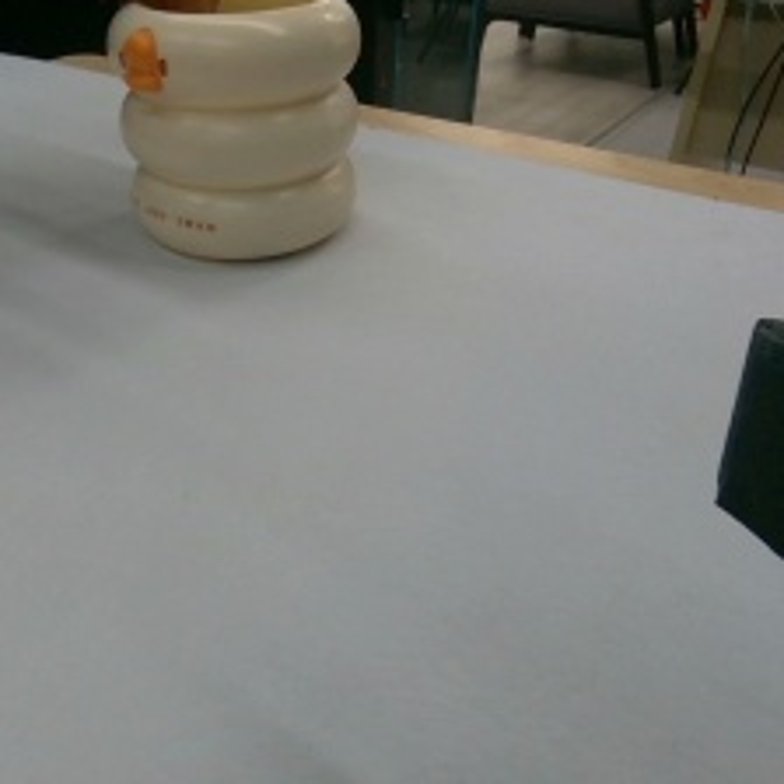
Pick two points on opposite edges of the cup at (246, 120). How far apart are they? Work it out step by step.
Real size ≈ 9.9 cm
Endpoints: (120, 120), (355, 120)
Size in the image = 355 - 120 = 235 px
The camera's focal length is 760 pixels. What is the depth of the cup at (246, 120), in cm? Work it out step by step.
Depth = focal length × real size / size in the image = 760 × 9.9 / 235 = 32.0 cm
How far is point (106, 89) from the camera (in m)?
0.58
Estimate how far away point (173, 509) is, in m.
0.21
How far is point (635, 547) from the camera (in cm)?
19.9
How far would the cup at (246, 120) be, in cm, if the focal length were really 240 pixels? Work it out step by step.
Depth = focal length × real size / size in the image = 240 × 9.9 / 235 = 10.1 cm
